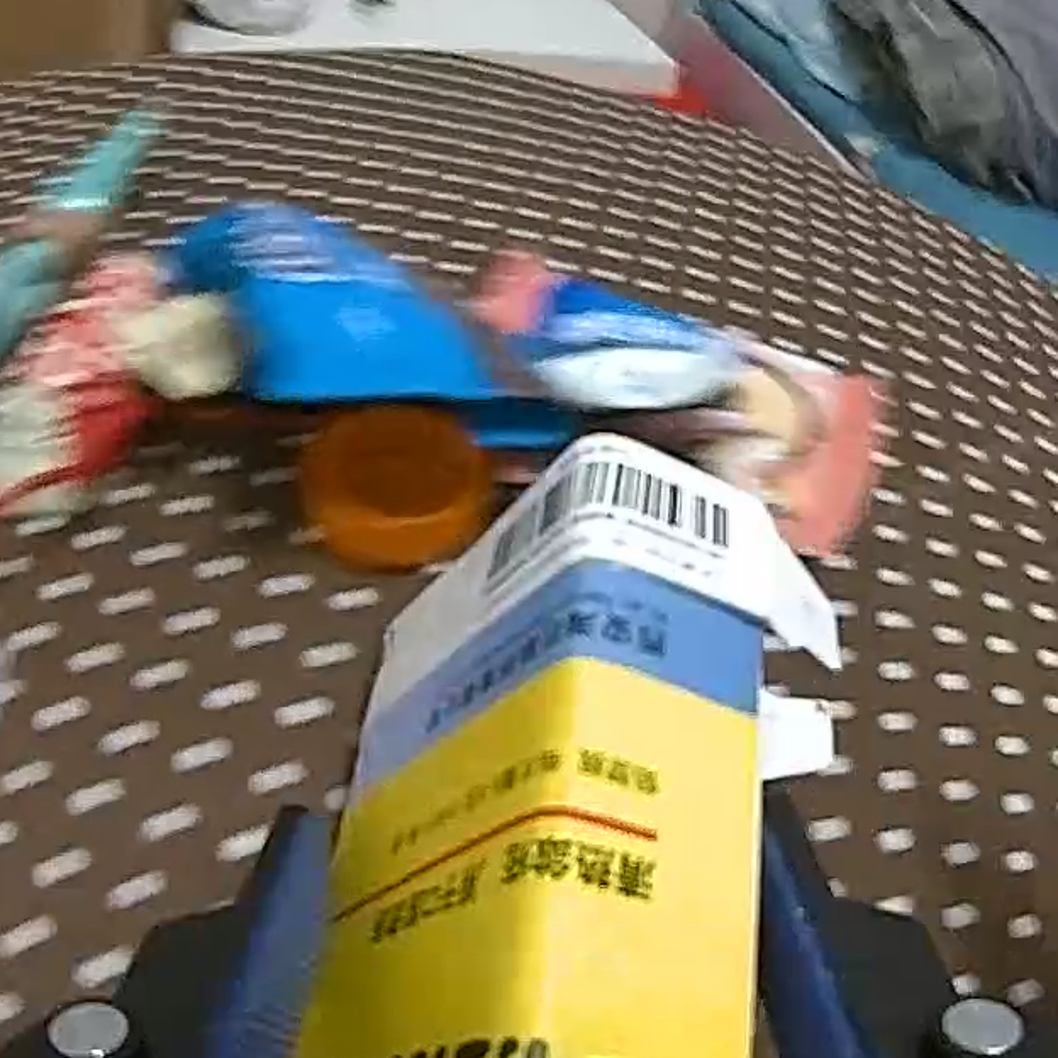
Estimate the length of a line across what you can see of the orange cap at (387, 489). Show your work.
Physical size ≈ 3.3 cm
Edges: (298, 493), (497, 485)
Apparent size = √((497 - 298)² + (493 - 485)²) = 199 px
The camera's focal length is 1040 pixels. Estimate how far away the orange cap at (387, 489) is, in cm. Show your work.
Distance from the camera = focal length · physical size / apparent size = 1040 · 3.3 / 199 = 17.2 cm
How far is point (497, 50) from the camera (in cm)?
120.9
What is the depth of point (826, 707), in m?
0.171
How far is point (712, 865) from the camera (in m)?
0.093
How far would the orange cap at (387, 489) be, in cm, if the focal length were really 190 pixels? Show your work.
Distance from the camera = focal length · physical size / apparent size = 190 · 3.3 / 199 = 3.2 cm
